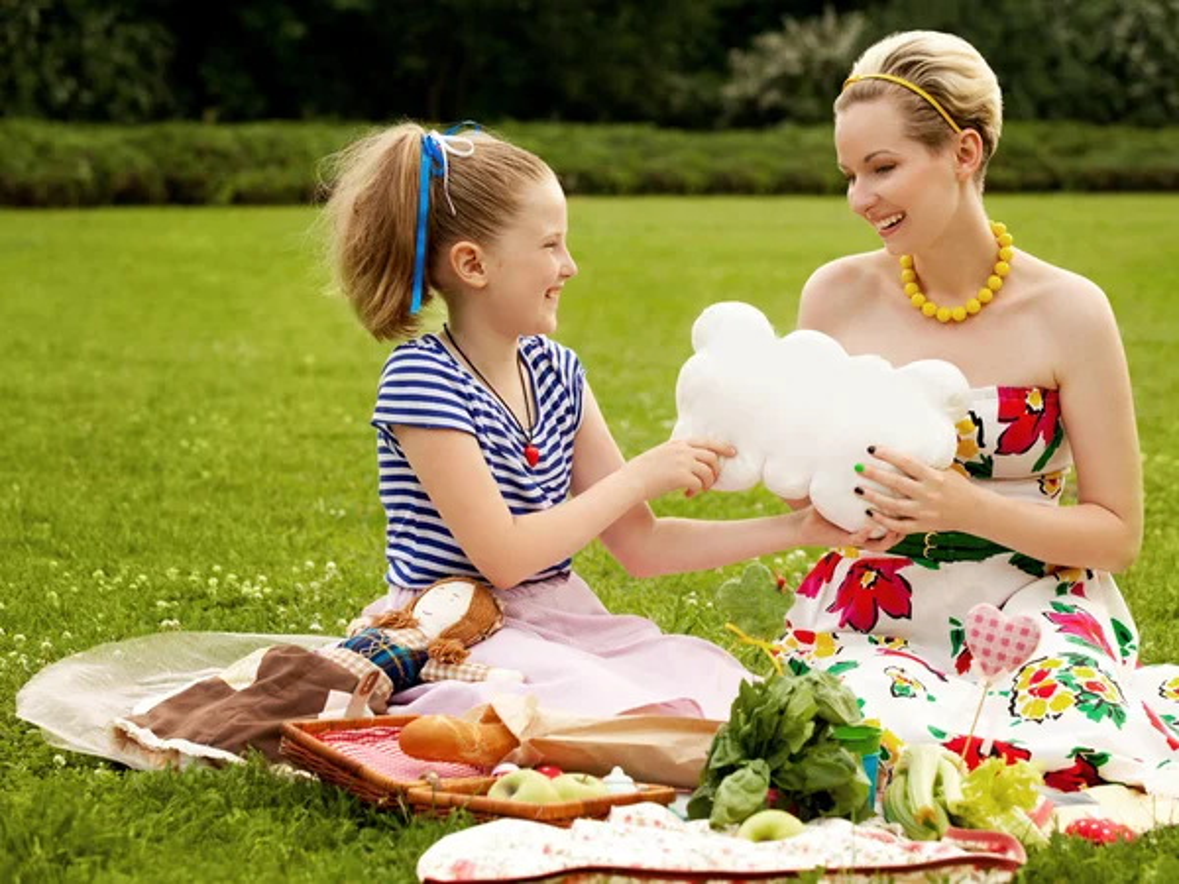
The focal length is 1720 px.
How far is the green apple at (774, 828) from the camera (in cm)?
293.2
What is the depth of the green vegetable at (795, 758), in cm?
307.6
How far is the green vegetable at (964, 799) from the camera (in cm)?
311.9
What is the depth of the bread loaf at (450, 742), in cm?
325.2
